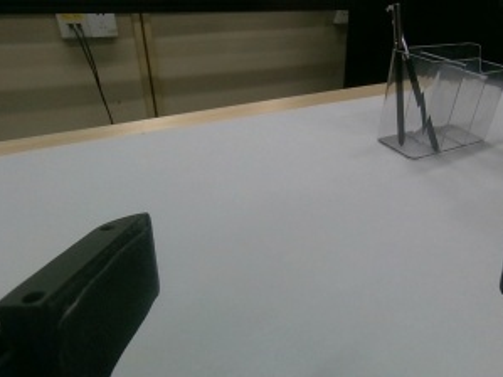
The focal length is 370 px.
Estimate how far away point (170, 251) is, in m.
0.248
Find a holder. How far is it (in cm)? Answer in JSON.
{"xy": [444, 84], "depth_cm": 34.7}
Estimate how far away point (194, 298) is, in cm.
21.5
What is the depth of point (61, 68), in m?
1.225
